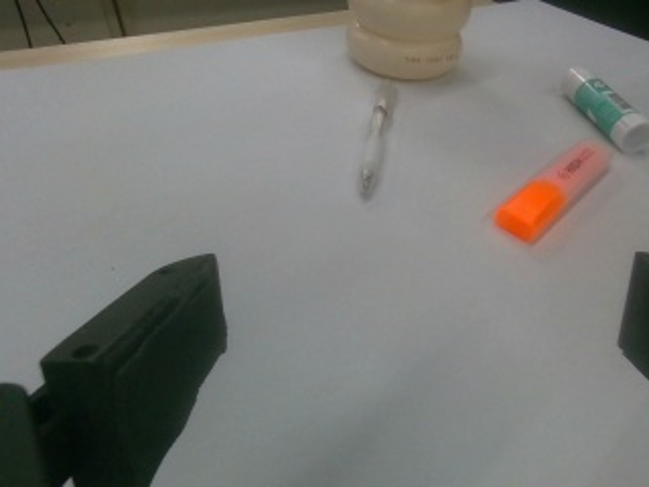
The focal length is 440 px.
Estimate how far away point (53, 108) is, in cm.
28.5
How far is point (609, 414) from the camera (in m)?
0.166
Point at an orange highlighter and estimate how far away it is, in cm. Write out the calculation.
Location: (554, 189)
Edge pixels: (539, 172), (571, 206)
Apparent span = √((571 − 539)² + (206 − 172)²) = 47 px
Real span ≈ 2.7 cm
Distance = focal length × real span / apparent span = 440 × 2.7 / 47 = 25.3 cm
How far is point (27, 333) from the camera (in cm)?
16.7
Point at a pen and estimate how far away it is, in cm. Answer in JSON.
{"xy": [386, 94], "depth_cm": 34.2}
